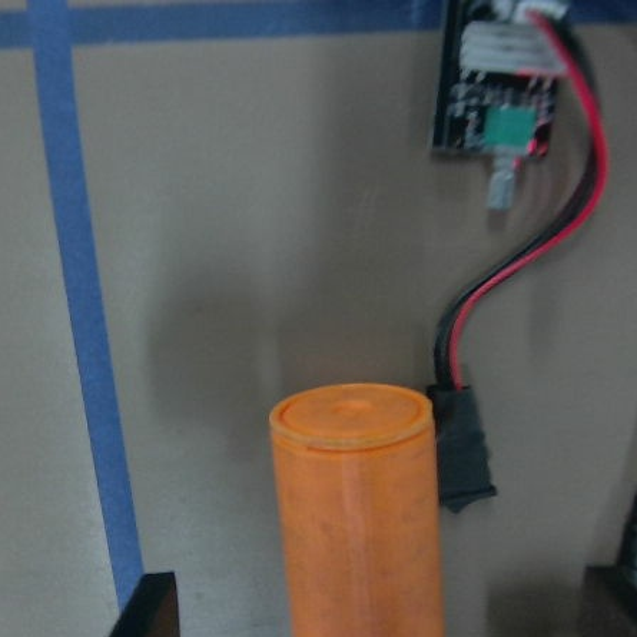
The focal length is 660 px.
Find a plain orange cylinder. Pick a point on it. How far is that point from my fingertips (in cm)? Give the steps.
Where the fingertips would meet: pixel (374, 584), depth ≈ 16.0 cm
Plain orange cylinder: pixel (352, 444), depth ≈ 16.7 cm
Ahead = object depth - fingertip depth = 16.7 - 16.0 = 0.7 cm
Right of the fingertips ≈ -0.5 cm
Down from the fingertips ≈ -3.3 cm
Total distance = √(ahead² + right² + down²) = √(0.7² + (-0.5)² + (-3.3)²) = 3.4 cm
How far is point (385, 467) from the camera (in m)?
0.169
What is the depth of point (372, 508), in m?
0.171
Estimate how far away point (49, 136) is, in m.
0.182
